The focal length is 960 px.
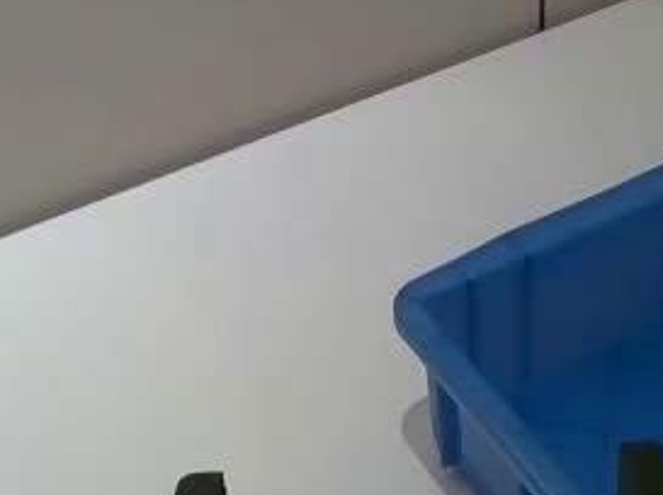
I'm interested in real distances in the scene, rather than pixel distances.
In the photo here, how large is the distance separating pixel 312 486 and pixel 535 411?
0.09 metres

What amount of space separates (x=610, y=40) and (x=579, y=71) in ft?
0.14

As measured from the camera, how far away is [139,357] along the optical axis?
1.359 feet

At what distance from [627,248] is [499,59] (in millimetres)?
247

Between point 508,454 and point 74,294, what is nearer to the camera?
point 508,454

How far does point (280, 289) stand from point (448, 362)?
15.4 cm

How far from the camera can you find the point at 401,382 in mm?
391

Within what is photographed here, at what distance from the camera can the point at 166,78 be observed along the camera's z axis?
1.624ft

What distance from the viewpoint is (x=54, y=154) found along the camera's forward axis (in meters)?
0.49

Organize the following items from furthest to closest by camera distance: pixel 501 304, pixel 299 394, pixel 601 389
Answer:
pixel 299 394 → pixel 601 389 → pixel 501 304

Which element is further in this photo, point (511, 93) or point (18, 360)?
point (511, 93)

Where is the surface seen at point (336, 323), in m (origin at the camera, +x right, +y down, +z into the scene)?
(0.003, 0.032, 0.420)

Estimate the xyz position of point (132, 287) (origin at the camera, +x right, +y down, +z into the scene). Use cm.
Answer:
(-9.1, 1.8, 44.9)

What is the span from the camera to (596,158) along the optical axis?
489 millimetres

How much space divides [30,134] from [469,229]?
220mm

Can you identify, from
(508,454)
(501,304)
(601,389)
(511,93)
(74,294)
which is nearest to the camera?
(508,454)

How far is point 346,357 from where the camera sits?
40.4 centimetres

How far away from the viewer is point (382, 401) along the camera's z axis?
38.4 centimetres

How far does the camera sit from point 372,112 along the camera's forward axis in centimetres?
54.3

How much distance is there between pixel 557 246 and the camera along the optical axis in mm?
337

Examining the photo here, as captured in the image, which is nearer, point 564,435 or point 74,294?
point 564,435

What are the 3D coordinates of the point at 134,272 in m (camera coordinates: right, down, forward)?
(-0.091, 0.011, 0.456)

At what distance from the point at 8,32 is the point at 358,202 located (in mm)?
183
